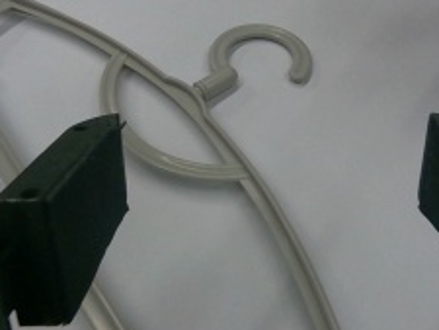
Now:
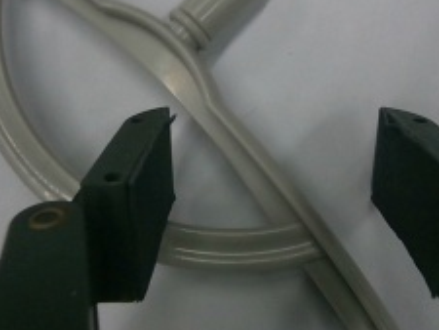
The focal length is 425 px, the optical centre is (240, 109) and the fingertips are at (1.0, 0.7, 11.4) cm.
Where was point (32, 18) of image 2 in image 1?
[129, 87]
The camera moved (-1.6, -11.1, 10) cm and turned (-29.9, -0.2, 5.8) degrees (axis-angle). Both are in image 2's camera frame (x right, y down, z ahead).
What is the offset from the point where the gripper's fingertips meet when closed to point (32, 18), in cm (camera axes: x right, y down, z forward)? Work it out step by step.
In image 1: (129, 87)
Lens distortion: small
With the camera's turn undone = (129, 87) rotated by (29.9, 0.2, -5.8) degrees = (96, -150)
Parallax in y = -150 - 18 = -168 px
Pixels from centre = -150 - 109 = -259 px
Depth = (focal length × move down - pixels from centre × move ahead) / parallax = (425 × (-11.1) - (-259) × 10) / (-168) = (-4717.5 - (-2590)) / (-168) = -2127.5 / (-168) = 12.7 cm
Right of the camera = (x - centre x) × depth / focal length = (32 - 240) × 12.7 / 425 = -6.2 cm
Down from the camera = (y - centre y) × depth / focal length = (18 - 109) × 12.7 / 425 = -2.7 cm
Offset = (right, down, depth) - fingertips = (-6.2, -2.7, 12.7) - (1.0, 0.7, 11.4) = (-7.2, -3.4, 1.3) cm
Between the fingers? no
